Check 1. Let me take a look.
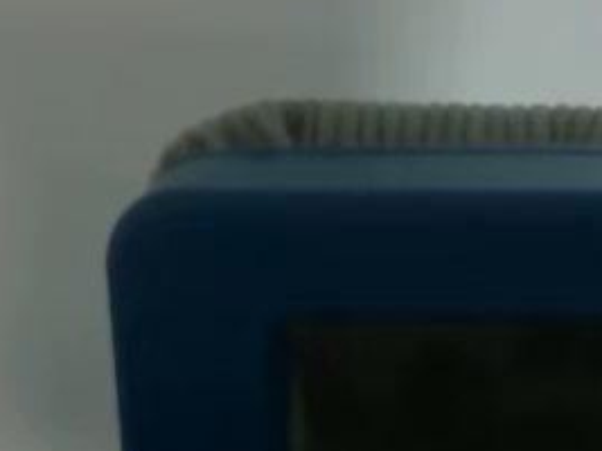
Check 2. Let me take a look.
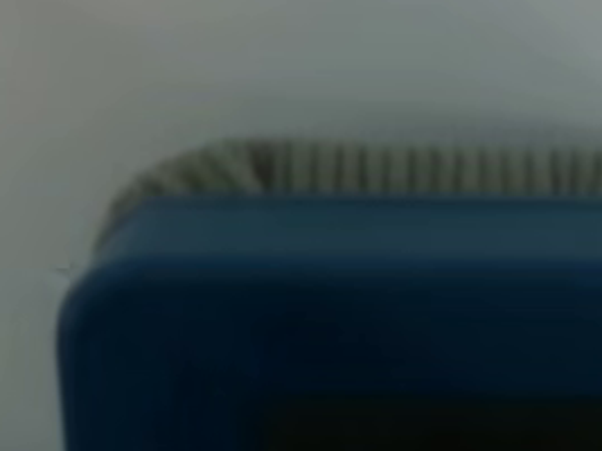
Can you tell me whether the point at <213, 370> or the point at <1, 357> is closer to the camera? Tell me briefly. That would be the point at <213, 370>.
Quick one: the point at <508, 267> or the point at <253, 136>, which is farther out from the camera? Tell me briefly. That would be the point at <253, 136>.
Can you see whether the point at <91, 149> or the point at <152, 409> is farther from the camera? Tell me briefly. Looks like the point at <91, 149>.
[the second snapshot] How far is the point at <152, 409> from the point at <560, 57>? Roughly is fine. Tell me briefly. Roughly 4cm.
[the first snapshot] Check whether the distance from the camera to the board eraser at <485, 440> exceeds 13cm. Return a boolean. False
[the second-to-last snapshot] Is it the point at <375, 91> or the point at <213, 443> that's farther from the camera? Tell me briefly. The point at <375, 91> is the more distant one.
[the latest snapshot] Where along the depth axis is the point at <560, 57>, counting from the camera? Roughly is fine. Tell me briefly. The camera is 11cm from the point at <560, 57>.
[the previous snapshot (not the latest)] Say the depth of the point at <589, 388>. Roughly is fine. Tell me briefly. The camera is 10cm from the point at <589, 388>.
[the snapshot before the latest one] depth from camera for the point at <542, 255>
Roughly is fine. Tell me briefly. Depth: 10cm.
